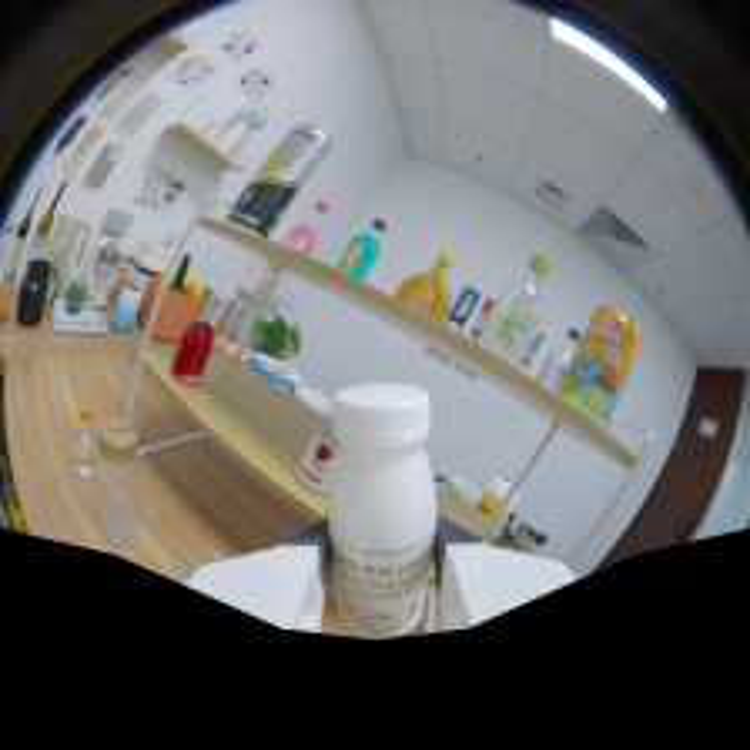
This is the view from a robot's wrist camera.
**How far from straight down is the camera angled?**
81 deg

